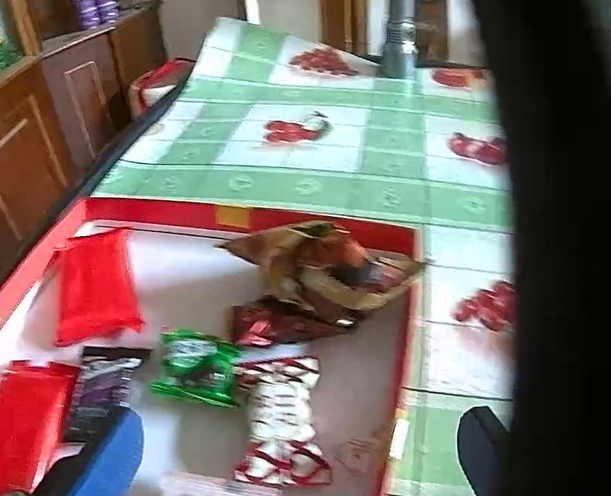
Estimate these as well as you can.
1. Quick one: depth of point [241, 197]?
About 35.5 centimetres.
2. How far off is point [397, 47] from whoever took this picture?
About 52.6 centimetres.
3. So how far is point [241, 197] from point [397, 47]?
About 32.8 centimetres.
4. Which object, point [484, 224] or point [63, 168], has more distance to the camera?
Point [63, 168].
